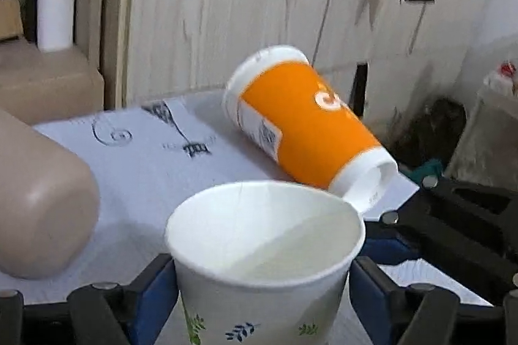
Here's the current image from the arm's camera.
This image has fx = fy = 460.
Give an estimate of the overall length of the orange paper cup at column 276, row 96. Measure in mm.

154mm

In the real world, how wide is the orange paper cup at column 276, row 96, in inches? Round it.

3in

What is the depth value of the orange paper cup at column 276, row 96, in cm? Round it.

35cm

